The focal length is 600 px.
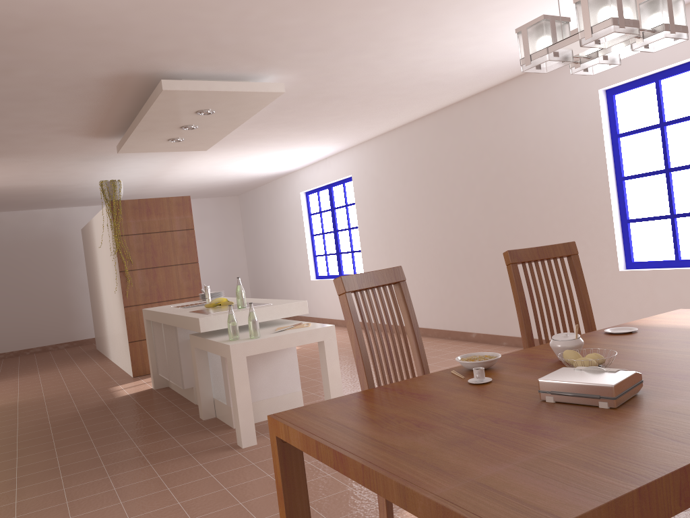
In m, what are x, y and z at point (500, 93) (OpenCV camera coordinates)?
(1.46, -1.55, 5.61)

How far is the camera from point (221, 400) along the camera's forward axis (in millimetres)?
4350

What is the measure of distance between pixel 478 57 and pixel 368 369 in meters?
3.50

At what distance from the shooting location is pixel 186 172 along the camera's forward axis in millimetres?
8473

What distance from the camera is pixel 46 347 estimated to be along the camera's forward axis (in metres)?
10.5

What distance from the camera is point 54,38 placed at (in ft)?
10.9

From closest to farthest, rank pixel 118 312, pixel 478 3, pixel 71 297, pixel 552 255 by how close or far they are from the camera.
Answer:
pixel 552 255
pixel 478 3
pixel 118 312
pixel 71 297

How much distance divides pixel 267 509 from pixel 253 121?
13.3ft

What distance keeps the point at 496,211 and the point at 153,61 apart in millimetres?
3451

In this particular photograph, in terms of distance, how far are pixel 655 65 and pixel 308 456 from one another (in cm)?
359

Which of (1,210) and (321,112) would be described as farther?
(1,210)

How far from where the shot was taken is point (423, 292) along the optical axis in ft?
23.1

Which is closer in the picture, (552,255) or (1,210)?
(552,255)

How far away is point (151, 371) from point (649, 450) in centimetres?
554

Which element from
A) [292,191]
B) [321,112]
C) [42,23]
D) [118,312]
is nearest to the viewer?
[42,23]

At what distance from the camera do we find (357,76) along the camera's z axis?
477 centimetres

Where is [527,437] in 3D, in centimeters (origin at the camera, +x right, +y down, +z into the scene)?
(35, 35, 116)

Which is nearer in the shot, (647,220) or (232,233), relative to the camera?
(647,220)

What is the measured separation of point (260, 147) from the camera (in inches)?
286

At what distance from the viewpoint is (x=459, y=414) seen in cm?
137

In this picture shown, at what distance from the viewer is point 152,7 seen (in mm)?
3076

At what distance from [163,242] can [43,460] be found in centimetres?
335

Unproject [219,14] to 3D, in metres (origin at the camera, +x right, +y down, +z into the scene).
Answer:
(-0.69, -1.33, 3.26)
